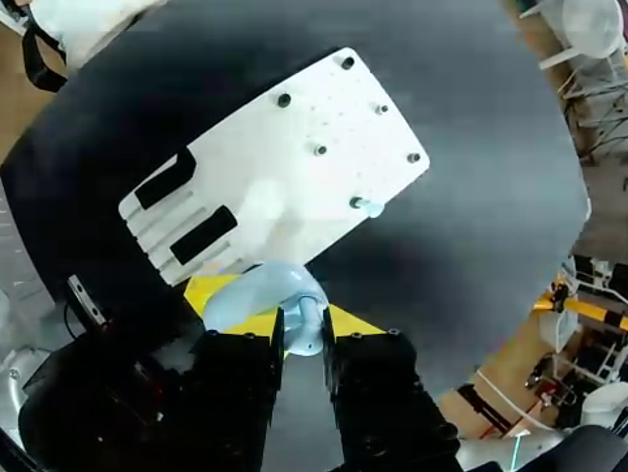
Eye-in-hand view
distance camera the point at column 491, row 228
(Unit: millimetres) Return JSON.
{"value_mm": 314}
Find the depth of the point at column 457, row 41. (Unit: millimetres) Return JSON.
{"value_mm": 274}
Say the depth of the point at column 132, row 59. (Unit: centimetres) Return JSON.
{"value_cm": 21.0}
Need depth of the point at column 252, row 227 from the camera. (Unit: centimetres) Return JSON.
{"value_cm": 25.3}
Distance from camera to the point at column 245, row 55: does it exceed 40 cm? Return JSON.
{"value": false}
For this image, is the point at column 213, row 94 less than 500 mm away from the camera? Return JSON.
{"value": true}
